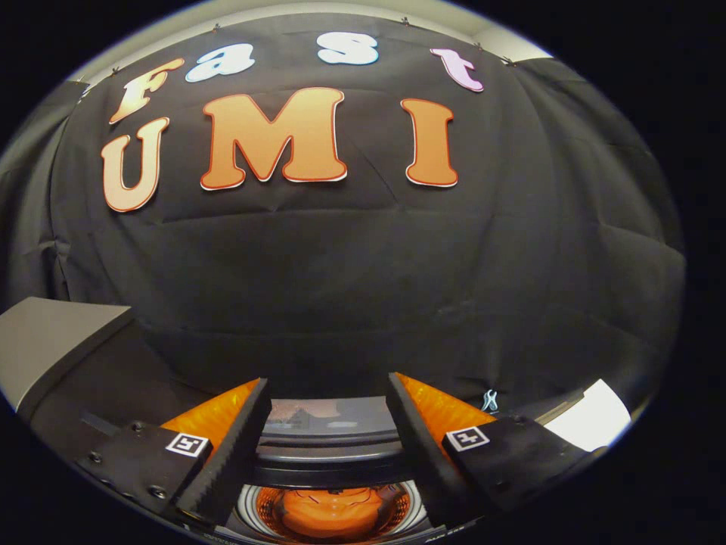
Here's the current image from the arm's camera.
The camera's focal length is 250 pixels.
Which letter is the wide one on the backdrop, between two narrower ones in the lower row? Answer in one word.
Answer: M
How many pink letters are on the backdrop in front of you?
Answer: Just one
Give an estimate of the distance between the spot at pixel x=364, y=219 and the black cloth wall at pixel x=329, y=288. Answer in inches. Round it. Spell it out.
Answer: nine inches
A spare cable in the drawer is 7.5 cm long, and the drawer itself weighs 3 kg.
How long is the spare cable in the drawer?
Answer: The spare cable in the drawer is 7.5 cm long.
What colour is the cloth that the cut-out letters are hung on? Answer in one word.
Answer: Black
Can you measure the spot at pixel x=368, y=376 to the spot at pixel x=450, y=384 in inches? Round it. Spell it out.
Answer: fourteen inches
